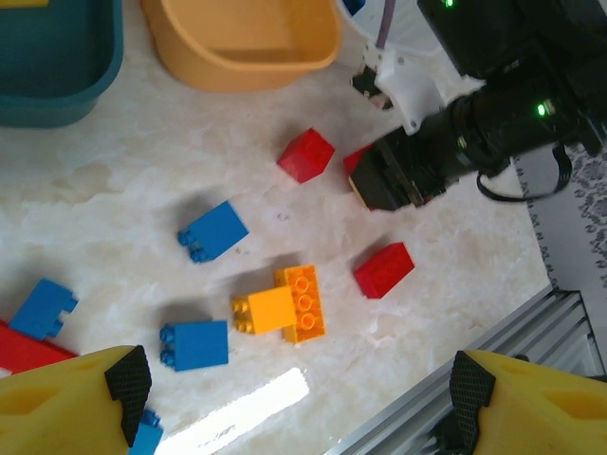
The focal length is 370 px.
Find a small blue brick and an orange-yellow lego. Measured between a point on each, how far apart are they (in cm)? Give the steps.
Small blue brick: pixel (36, 319), depth ≈ 21.6 cm
Orange-yellow lego: pixel (300, 279), depth ≈ 32.6 cm
Offset in the image plane ≈ 15.5 cm
Depth offset = 32.6 - 21.6 = 11.0 cm
Straight-line distance = √(offset in the image plane² + depth offset²) = √(15.5² + 11.0²) = 19.0 cm
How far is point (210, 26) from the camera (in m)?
0.337
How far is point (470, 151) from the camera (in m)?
0.261
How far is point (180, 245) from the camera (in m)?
0.296
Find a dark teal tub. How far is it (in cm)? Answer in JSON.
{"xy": [60, 47], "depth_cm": 26.9}
